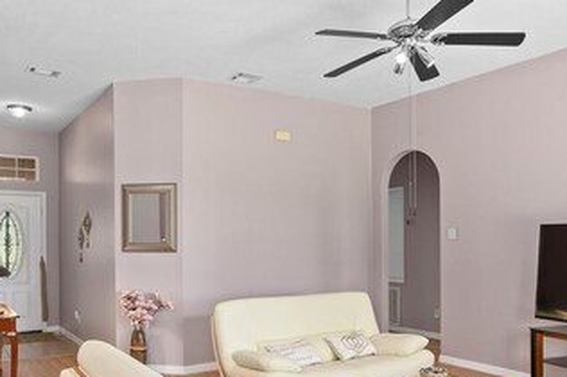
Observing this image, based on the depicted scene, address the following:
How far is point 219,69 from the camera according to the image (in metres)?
5.10

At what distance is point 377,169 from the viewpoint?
6.52 meters

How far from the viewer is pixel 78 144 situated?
662 centimetres

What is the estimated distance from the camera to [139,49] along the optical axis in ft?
14.8

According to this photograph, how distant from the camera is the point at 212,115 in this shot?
5463 mm

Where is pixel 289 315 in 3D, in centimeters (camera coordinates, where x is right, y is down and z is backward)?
(4, 105, -429)

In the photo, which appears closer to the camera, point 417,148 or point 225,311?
point 225,311

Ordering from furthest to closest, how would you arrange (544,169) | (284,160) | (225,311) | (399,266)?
(399,266)
(284,160)
(544,169)
(225,311)

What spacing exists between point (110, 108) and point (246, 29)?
6.54 ft

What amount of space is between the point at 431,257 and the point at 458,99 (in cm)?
241

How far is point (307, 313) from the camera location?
4.40m

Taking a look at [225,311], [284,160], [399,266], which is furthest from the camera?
[399,266]

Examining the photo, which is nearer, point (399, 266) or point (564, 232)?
point (564, 232)

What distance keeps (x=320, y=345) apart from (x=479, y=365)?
6.63 feet

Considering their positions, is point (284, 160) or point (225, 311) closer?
point (225, 311)

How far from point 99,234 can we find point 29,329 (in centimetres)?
260

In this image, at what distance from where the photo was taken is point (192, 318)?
5190 millimetres

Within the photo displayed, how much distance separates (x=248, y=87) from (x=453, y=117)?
6.99ft

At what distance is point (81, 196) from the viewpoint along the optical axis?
640 cm

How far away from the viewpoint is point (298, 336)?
13.9 ft

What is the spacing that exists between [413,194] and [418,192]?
47 centimetres

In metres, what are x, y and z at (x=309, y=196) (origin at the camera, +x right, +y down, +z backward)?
(0.28, 0.11, -6.11)

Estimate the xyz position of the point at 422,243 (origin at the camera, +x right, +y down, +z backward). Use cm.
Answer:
(186, 77, -732)
